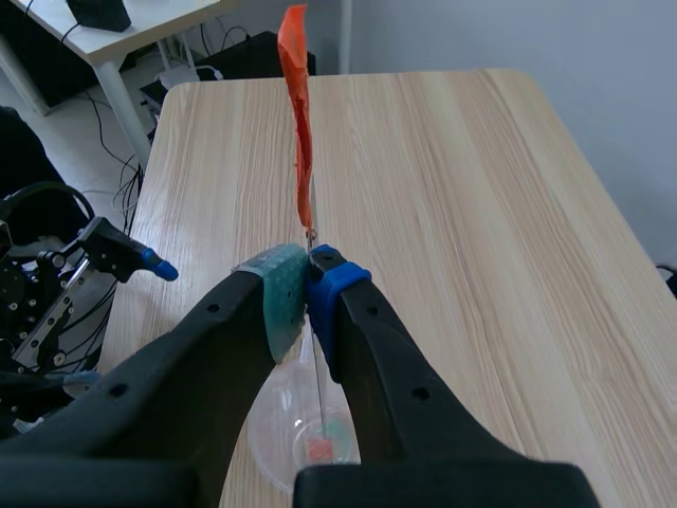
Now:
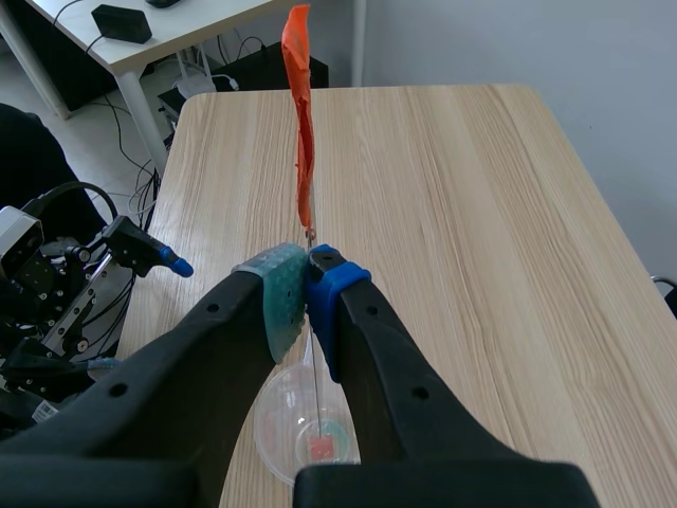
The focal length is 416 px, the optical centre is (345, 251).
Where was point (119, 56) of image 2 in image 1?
[96, 45]
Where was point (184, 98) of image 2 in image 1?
[166, 90]
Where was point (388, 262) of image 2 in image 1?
[384, 254]
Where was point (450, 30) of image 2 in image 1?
[438, 16]
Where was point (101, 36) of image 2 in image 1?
[76, 24]
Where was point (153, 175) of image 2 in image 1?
[138, 170]
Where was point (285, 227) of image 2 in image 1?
[275, 220]
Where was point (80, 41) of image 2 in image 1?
[55, 30]
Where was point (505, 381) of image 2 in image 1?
[508, 374]
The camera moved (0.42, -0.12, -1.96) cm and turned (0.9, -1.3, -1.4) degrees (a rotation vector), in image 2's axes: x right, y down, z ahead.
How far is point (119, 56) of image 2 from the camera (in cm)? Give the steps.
Same point in image 1: (96, 45)
Lens distortion: small
With the camera's turn undone = (96, 45) rotated by (-0.9, 1.3, 1.4) degrees = (115, 50)
Shift in y = 50 - 56 = -6 px, too small to triangulate
Estimated depth ≈ 75.5 cm
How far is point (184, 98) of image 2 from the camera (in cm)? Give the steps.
Same point in image 1: (166, 90)
Lens distortion: small
With the camera's turn undone = (166, 90) rotated by (-0.9, 1.3, 1.4) degrees = (182, 95)
Shift in y = 95 - 98 = -3 px, too small to triangulate
Estimated depth ≈ 110.9 cm
